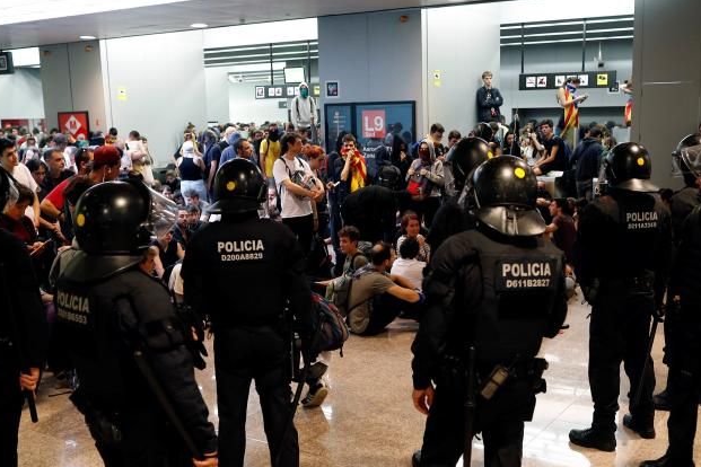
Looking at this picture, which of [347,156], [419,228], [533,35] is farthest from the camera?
[533,35]

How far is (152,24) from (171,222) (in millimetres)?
10413

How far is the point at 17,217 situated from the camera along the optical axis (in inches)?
215

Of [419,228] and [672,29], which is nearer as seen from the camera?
[419,228]

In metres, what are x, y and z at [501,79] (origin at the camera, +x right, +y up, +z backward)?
(3.67, 3.71, -18.50)

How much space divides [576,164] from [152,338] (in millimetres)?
8629

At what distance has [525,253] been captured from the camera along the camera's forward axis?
289 centimetres

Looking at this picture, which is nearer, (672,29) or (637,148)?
(637,148)

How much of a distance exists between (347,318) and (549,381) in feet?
6.68

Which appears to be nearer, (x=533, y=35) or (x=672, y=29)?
(x=672, y=29)

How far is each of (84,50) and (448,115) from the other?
863cm

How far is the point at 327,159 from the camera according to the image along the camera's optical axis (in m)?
12.5

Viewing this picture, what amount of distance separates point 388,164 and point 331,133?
4.41 meters

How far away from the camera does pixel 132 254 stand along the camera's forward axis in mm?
2731

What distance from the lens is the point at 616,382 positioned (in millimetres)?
4292

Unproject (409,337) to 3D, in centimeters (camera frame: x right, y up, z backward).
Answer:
(53, -95, -687)

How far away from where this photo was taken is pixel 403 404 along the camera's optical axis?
521cm

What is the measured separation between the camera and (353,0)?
1203cm

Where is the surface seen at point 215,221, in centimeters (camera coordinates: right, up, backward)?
(-63, 5, -370)

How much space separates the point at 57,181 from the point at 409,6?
21.1 ft

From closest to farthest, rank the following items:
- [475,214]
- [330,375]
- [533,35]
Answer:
[475,214], [330,375], [533,35]

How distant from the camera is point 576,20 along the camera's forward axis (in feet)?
50.7

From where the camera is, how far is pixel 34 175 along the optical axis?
948 centimetres
